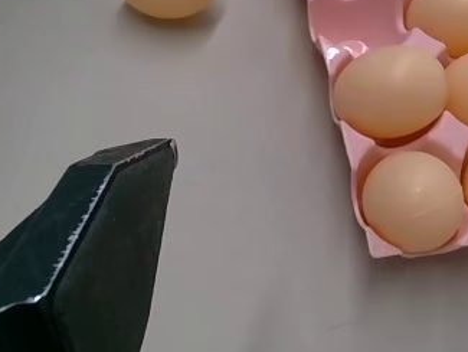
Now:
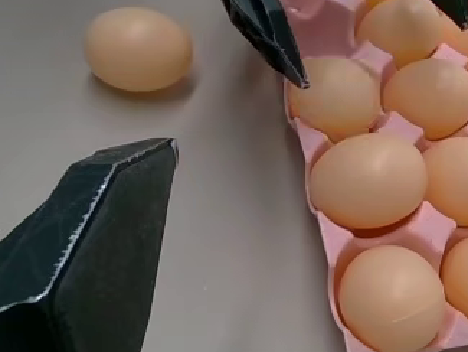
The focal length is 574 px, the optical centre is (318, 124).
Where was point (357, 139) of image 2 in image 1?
[379, 53]
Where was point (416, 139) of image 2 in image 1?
[438, 53]
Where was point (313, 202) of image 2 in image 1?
[336, 113]
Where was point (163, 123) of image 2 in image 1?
[192, 49]
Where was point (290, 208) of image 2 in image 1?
[316, 125]
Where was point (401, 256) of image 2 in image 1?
[420, 159]
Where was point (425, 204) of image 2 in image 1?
[446, 113]
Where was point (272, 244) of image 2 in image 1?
[300, 157]
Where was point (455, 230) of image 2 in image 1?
out of view
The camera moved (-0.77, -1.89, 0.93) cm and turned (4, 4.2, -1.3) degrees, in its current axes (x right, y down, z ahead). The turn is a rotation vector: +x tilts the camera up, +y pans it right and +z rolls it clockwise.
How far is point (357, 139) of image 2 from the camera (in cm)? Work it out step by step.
Same point in image 1: (379, 53)
Lens distortion: small
With the camera's turn undone = (379, 53) rotated by (-4, -4.2, 1.3) degrees = (338, 95)
Disparity in y = 95 - 139 = -44 px
Pixels from centre = 95 - 124 = -29 px
Depth = (focal length * move down - pixels from centre * move ahead) / disparity = (574 * (-1.89) - (-29) * 0.93) / (-44) = (-1084.86 - (-26.97)) / (-44) = -1057.89 / (-44) = 24.0 cm
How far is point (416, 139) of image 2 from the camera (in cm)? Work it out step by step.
Same point in image 1: (438, 53)
Lens distortion: small
With the camera's turn undone = (438, 53) rotated by (-4, -4.2, 1.3) degrees = (395, 96)
Disparity in y = 96 - 139 = -43 px
Pixels from centre = 96 - 124 = -28 px
Depth = (focal length * move down - pixels from centre * move ahead) / disparity = (574 * (-1.89) - (-28) * 0.93) / (-43) = (-1084.86 - (-26.04)) / (-43) = -1058.82 / (-43) = 24.6 cm
